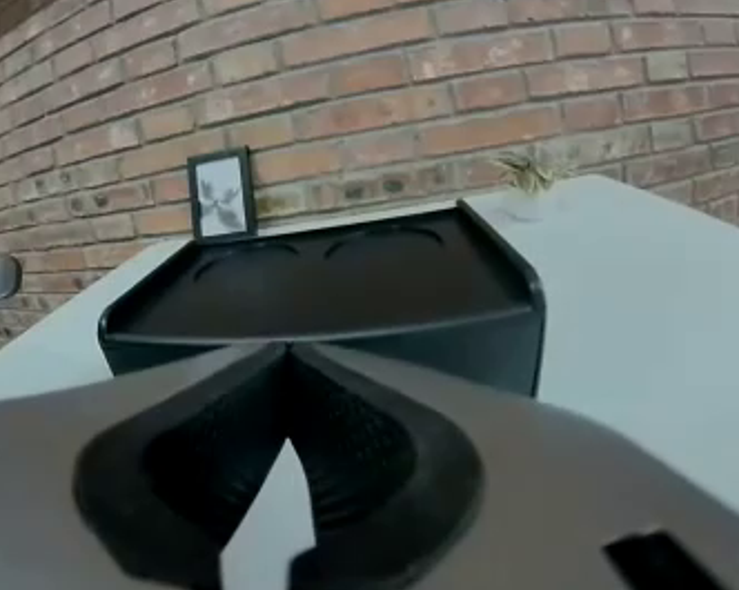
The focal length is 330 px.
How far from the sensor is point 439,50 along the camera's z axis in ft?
1.321

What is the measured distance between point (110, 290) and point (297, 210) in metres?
0.309

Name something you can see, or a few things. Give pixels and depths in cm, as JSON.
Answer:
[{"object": "box", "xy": [328, 290], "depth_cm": 19.8}]

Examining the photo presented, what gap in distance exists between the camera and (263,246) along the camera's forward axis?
271 mm

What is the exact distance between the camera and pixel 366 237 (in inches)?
10.14

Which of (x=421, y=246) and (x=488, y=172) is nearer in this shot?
(x=421, y=246)

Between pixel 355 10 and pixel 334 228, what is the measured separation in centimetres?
36.1

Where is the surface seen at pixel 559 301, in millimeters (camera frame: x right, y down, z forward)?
(151, 12, 267)

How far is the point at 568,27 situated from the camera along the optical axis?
1.264ft

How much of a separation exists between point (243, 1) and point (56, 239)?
2.162 feet

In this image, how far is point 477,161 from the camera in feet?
1.604

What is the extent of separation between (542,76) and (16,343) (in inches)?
31.20

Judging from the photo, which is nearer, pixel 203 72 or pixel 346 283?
pixel 346 283

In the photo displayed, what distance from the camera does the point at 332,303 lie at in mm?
184

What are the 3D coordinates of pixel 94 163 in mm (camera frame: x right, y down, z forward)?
(-522, -219, 469)

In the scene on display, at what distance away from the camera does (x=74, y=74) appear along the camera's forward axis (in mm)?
376

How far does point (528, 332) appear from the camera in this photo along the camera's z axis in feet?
0.517

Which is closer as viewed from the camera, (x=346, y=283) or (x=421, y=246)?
(x=346, y=283)
